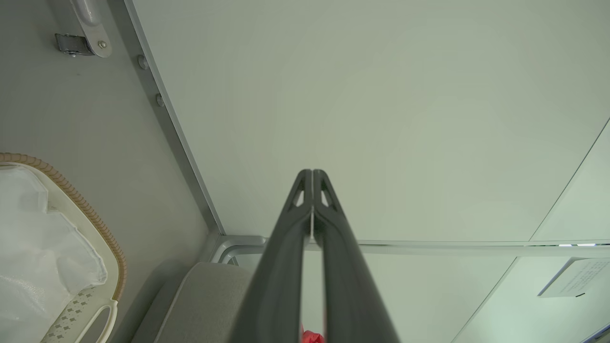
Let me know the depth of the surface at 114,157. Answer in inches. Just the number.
20.8
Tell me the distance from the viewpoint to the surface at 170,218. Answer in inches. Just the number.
28.1
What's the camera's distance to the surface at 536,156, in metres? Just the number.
0.567
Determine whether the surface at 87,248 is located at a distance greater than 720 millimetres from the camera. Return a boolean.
False
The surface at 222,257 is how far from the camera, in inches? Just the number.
35.5
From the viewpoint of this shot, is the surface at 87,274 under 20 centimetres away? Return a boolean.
False
